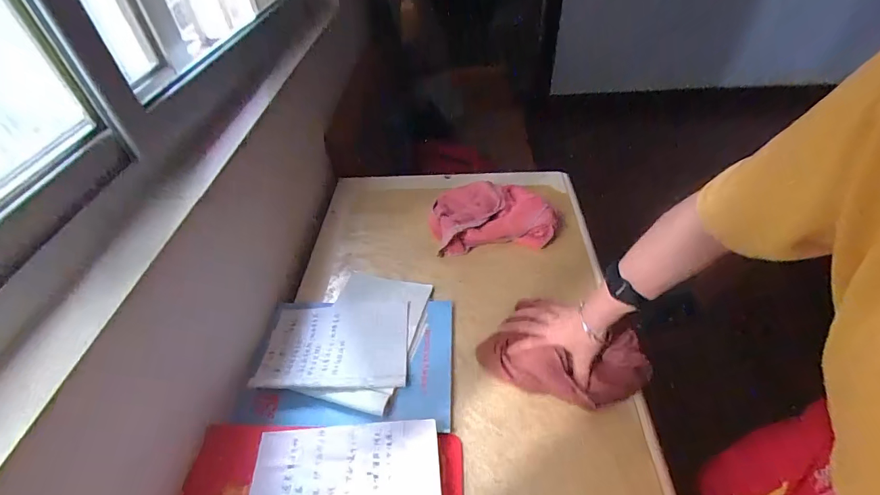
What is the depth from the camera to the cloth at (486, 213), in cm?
79.7
